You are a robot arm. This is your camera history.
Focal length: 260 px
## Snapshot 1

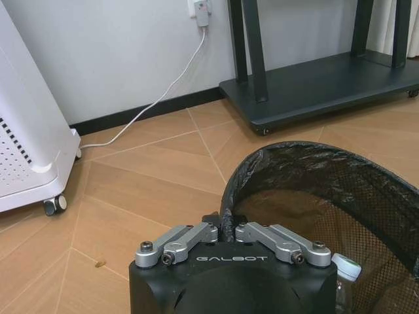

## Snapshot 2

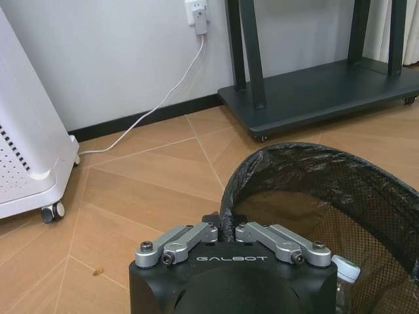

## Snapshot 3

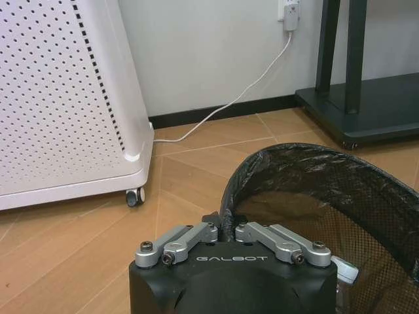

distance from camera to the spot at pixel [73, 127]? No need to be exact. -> 56 cm
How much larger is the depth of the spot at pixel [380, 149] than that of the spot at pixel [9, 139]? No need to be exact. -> 22 cm
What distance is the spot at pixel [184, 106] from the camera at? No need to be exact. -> 108 cm
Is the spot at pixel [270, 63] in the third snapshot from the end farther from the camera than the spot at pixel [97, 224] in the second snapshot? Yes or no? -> yes
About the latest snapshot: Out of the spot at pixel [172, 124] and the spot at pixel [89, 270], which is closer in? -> the spot at pixel [89, 270]
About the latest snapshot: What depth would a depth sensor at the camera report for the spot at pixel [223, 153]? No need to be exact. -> 88 cm
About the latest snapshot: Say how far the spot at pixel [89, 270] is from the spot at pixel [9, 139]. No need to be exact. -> 34 cm
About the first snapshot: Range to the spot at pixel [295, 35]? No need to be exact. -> 112 cm
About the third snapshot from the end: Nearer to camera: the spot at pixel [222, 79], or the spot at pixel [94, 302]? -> the spot at pixel [94, 302]
